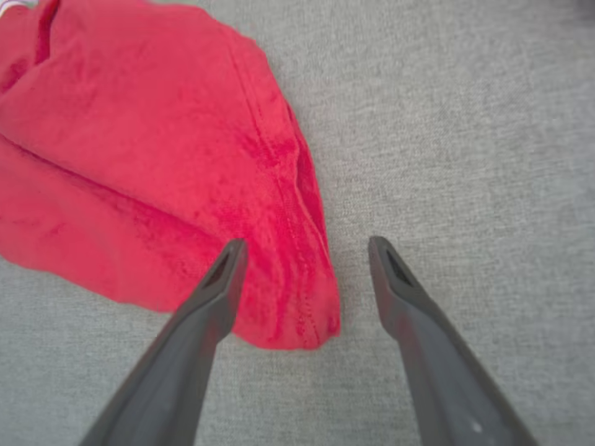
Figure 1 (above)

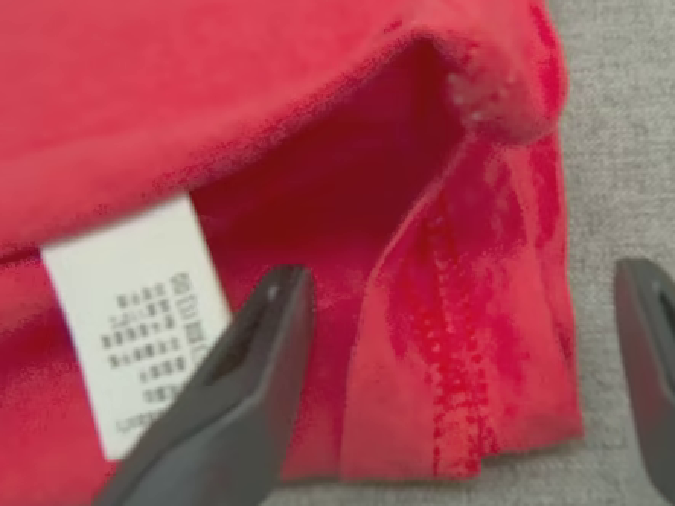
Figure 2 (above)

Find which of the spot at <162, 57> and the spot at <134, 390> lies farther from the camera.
the spot at <162, 57>
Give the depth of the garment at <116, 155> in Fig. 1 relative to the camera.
approx. 0.154 metres
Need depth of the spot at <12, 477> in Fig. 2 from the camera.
approx. 0.123 metres
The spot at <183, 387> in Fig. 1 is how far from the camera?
approx. 0.063 metres
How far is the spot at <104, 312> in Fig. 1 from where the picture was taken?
approx. 0.157 metres
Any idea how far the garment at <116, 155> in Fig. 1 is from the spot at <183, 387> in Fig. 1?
approx. 0.133 metres
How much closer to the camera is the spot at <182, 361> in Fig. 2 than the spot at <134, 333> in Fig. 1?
0.041 metres
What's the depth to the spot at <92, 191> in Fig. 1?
approx. 0.162 metres
